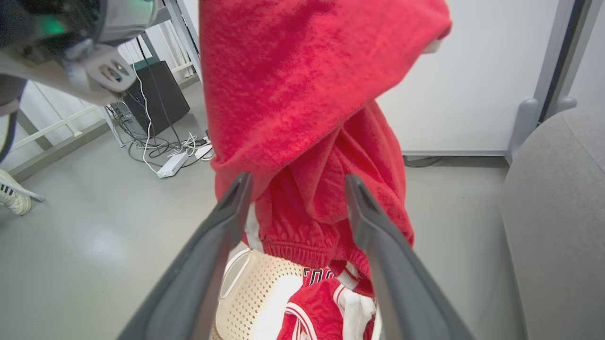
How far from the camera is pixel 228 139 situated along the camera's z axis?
117 millimetres

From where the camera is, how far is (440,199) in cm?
68.9

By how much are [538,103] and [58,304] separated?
5.071ft

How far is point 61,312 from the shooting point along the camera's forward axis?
0.676 m

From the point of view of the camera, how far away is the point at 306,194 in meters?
0.127

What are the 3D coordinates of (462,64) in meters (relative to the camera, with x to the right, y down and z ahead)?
(0.416, -0.268, 0.579)

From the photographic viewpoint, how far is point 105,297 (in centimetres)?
69.2

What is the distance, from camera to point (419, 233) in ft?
2.011

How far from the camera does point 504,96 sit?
1.922ft

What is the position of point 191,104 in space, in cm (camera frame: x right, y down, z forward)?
(-114.8, -67.7, 241.8)

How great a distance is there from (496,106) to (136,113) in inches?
81.19

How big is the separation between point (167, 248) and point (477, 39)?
3.621ft

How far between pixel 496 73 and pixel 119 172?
1876 mm

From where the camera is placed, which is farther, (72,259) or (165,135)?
(165,135)

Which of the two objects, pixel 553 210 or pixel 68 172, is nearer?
pixel 553 210

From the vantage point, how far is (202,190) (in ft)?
3.407

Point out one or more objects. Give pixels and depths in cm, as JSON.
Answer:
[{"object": "cream basket", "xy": [254, 283], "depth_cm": 52.8}]

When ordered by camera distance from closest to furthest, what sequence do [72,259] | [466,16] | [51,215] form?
[466,16] < [72,259] < [51,215]
